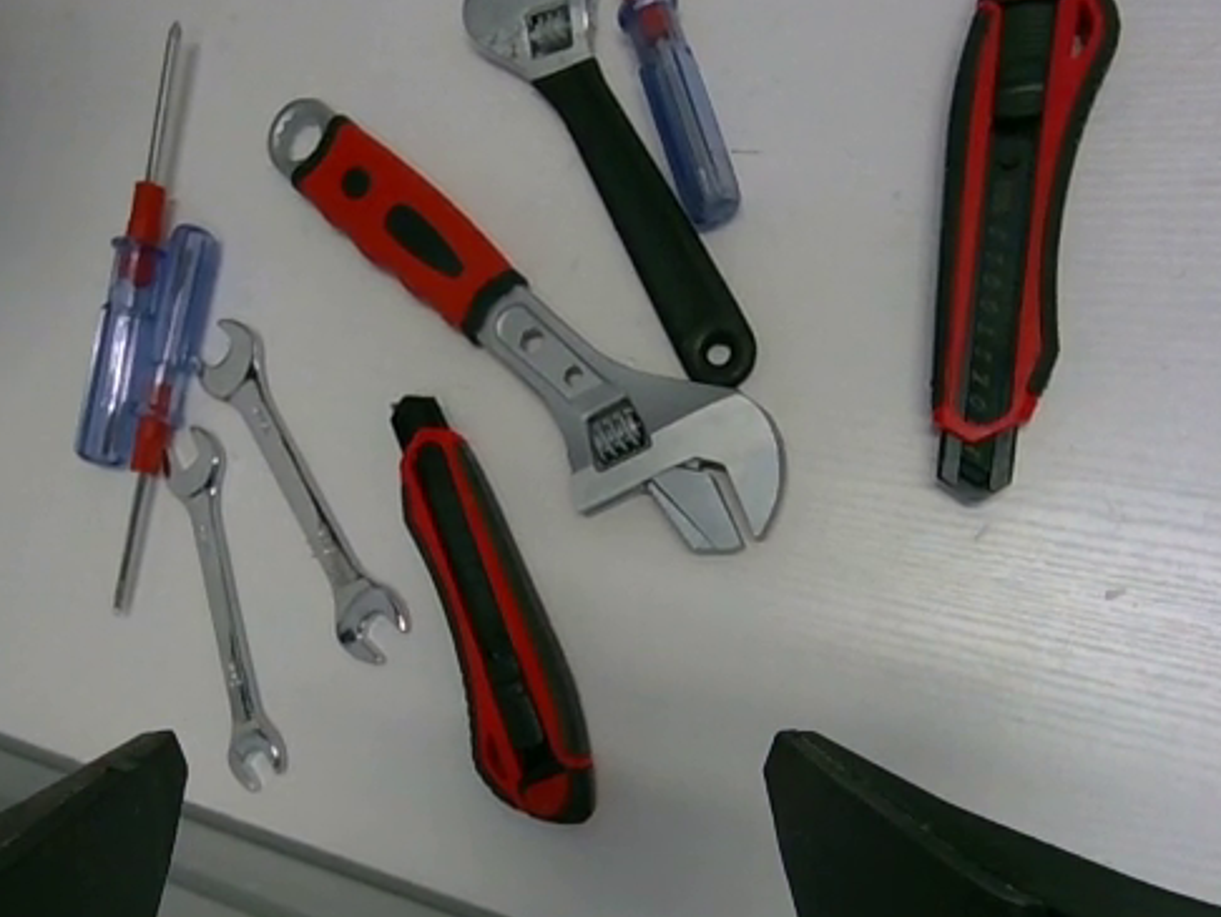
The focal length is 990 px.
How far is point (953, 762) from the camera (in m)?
0.292
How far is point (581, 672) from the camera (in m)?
0.340
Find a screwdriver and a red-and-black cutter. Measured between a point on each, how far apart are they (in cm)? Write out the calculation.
Screwdriver: at (669, 76), depth ≈ 32.2 cm
Red-and-black cutter: at (531, 742), depth ≈ 32.7 cm
Offset across the image ≈ 22.3 cm
Depth offset = 32.7 - 32.2 = 0.5 cm
Total distance = sqrt(offset across the image^2 + depth offset^2) = sqrt(22.3^2 + 0.5^2) = 22.3 cm
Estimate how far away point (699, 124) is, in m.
0.319
